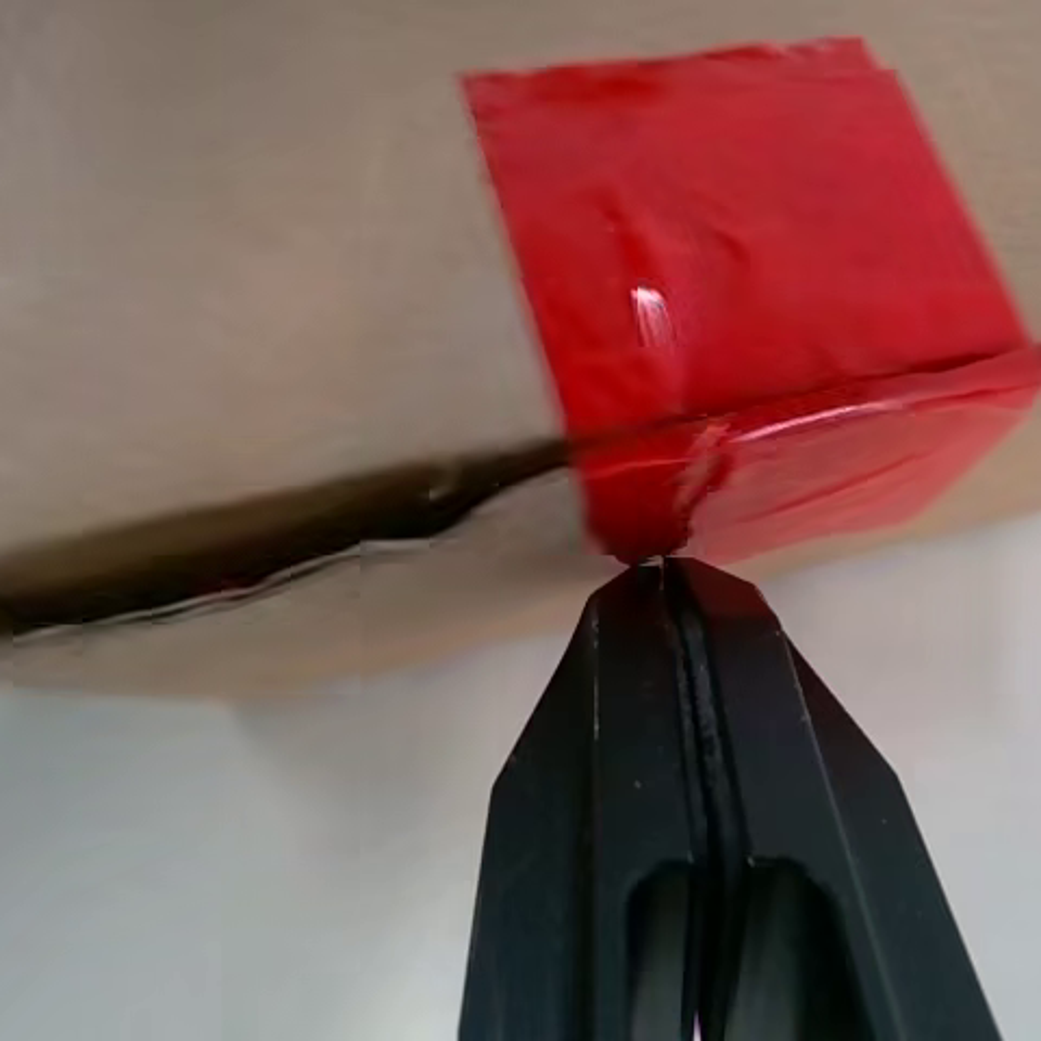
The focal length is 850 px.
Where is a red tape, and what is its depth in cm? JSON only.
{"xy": [738, 280], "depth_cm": 7.8}
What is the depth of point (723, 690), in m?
0.07
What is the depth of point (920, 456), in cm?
8.8
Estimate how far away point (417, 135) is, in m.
0.08
